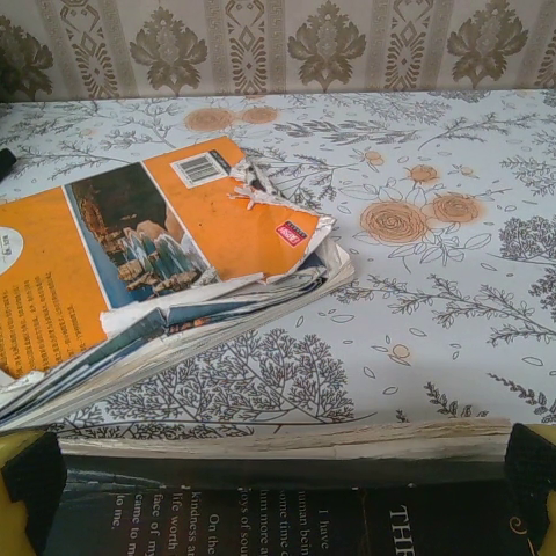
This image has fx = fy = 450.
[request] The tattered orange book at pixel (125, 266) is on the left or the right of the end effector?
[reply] left
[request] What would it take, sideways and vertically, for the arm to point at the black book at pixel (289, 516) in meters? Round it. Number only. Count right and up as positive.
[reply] [+0.00, -0.06]
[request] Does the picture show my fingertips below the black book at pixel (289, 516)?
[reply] no
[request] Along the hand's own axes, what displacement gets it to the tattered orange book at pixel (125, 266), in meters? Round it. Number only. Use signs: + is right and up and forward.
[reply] [-0.08, -0.02, +0.15]
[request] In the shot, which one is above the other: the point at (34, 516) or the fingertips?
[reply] the fingertips
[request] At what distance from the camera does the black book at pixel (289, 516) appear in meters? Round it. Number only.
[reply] 0.15
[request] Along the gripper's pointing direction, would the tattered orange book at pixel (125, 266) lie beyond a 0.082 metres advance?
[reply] yes
